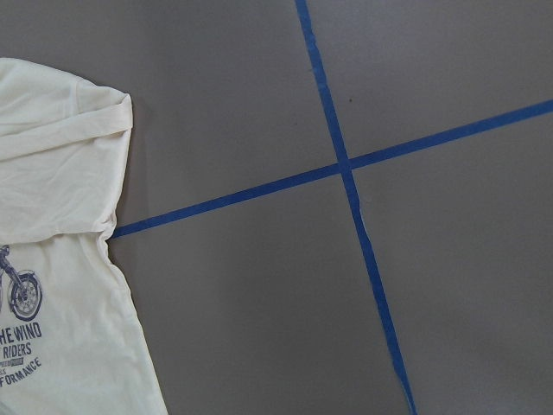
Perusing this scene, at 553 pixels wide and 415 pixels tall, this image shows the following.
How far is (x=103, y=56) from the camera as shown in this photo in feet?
1.377

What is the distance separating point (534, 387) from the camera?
0.343 metres

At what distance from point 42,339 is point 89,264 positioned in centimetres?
10.4

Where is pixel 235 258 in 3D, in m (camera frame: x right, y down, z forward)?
(-0.042, 0.051, 0.395)

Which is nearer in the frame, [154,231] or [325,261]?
[325,261]

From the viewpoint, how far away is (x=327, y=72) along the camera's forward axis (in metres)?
0.374

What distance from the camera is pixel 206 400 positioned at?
0.403m

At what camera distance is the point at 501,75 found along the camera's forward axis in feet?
1.129

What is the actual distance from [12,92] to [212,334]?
341 mm

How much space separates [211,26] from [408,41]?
18.9 cm

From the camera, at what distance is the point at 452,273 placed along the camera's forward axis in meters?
0.355

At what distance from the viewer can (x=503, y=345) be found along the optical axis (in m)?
0.348

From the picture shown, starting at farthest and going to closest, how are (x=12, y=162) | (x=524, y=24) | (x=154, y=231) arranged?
(x=12, y=162) > (x=154, y=231) > (x=524, y=24)

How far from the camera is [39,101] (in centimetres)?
43.0

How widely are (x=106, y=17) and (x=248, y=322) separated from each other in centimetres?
34.8

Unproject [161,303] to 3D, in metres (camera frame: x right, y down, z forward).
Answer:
(-0.120, 0.100, 0.411)

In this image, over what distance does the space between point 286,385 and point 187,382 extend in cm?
10.2

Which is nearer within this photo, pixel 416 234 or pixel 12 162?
pixel 416 234

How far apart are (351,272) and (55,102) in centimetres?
35.4

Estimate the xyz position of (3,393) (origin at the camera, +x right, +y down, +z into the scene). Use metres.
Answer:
(-0.304, 0.208, 0.439)

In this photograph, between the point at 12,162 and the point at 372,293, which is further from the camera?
the point at 12,162

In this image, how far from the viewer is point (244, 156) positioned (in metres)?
0.391

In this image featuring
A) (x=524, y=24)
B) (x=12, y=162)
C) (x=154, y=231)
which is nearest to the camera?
(x=524, y=24)
